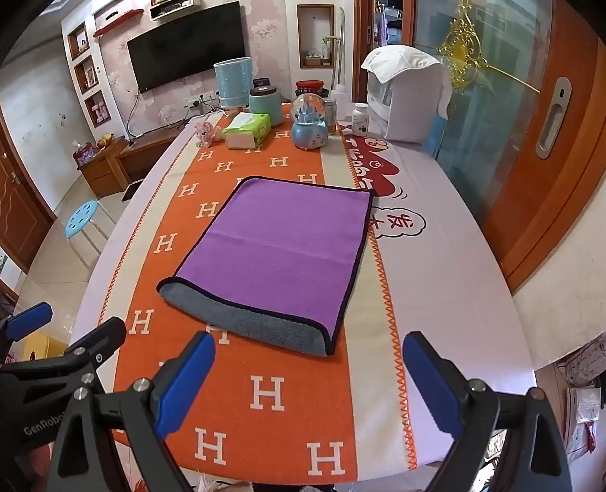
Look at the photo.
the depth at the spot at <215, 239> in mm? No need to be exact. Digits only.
440
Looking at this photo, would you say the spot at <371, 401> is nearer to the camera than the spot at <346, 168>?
Yes
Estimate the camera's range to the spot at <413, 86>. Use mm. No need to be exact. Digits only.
507
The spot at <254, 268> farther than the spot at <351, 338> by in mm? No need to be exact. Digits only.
80
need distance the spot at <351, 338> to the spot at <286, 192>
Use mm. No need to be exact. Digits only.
329
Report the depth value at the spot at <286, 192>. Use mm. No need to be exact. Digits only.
514
